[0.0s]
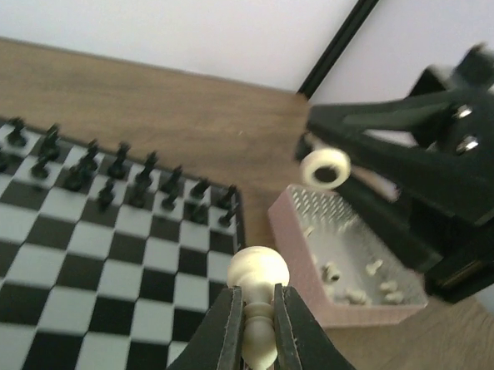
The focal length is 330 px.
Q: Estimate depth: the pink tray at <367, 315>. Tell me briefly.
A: Looks like 365 millimetres.
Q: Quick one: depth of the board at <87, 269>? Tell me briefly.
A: The board at <87, 269> sits about 270 millimetres away.
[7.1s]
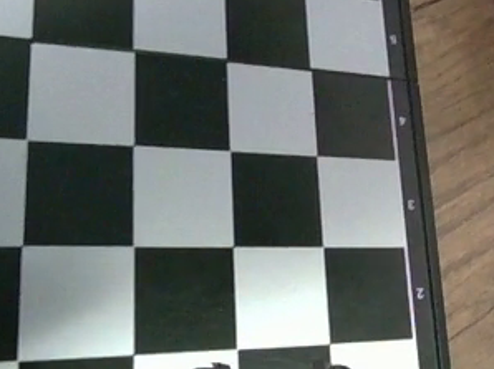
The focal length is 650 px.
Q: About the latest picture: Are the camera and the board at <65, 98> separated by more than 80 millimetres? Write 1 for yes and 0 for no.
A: 1
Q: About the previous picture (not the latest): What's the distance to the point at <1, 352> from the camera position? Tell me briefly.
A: 210 millimetres from the camera.
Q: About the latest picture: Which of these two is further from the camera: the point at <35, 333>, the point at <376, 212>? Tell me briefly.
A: It would be the point at <376, 212>.
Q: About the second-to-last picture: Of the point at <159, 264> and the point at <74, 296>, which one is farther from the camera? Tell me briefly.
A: The point at <159, 264>, it's more distant.
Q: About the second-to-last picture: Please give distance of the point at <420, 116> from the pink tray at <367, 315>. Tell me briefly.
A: That's roughly 292 millimetres.
